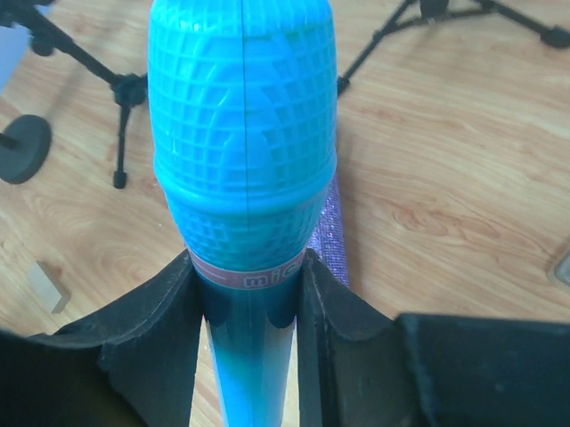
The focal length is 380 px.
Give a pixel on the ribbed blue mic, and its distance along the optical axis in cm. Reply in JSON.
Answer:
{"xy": [243, 133], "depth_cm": 7.2}

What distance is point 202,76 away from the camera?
6.7cm

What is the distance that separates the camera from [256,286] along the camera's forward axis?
0.105 metres

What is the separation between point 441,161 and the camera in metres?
0.341

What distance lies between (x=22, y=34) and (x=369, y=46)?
631 mm

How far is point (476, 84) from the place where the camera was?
1.140 ft

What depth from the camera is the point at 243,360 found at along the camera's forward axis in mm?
131

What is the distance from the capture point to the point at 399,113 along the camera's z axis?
1.199ft

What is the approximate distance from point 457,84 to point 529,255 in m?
0.160

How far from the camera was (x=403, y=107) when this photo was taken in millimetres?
366

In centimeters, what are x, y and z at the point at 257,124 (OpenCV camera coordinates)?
(-0.5, -1.7, 7.1)

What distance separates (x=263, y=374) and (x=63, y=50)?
39.8 cm

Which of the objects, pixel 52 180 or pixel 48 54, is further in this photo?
pixel 52 180

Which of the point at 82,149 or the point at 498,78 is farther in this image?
the point at 82,149

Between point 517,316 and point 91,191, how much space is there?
18.84 inches

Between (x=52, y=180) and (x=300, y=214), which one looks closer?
(x=300, y=214)

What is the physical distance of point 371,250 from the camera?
34.2 centimetres

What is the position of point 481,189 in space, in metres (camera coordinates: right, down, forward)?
(0.161, -0.020, 0.324)
